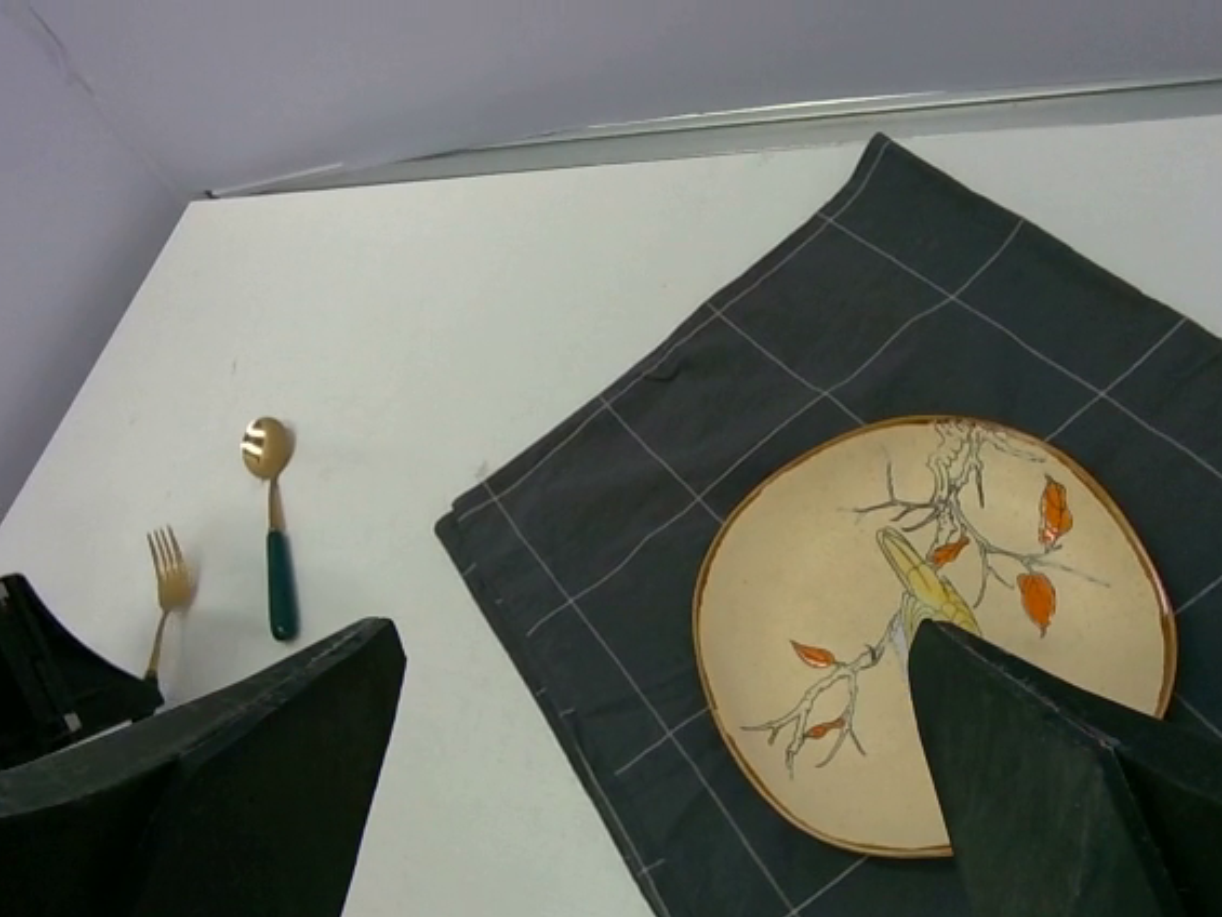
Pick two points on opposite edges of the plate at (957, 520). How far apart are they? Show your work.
Physical size: about 19.5 cm
Opposite edges: (729, 749), (1109, 501)
Apparent size = sqrt((1109 - 729)^2 + (749 - 501)^2) = 454 px
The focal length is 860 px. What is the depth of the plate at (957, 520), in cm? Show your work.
Depth = focal length * physical size / apparent size = 860 * 19.5 / 454 = 36.9 cm
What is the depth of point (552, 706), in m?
0.440
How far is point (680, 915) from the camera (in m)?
0.369
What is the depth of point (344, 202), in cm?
73.3
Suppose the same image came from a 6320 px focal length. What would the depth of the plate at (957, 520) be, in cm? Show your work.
Depth = focal length * physical size / apparent size = 6320 * 19.5 / 454 = 271.5 cm
